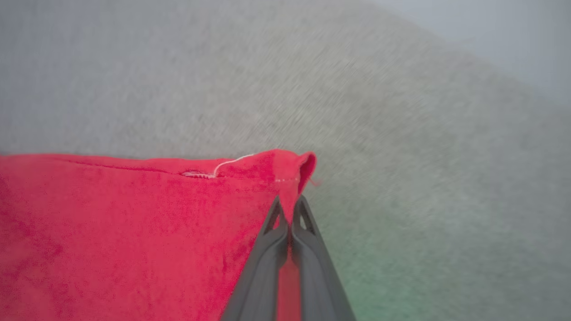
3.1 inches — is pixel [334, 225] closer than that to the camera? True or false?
False
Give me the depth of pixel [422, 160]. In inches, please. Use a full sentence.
Measured from the camera, pixel [422, 160] is 5.3 inches away.
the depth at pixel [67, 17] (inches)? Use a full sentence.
The estimated depth of pixel [67, 17] from the camera is 10.6 inches.
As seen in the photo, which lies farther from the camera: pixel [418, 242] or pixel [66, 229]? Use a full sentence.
Given pixel [418, 242] and pixel [66, 229], the farther one from the lens is pixel [66, 229].
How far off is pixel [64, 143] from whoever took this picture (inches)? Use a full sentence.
The camera is separated from pixel [64, 143] by 7.1 inches.
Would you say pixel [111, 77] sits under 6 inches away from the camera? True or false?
False
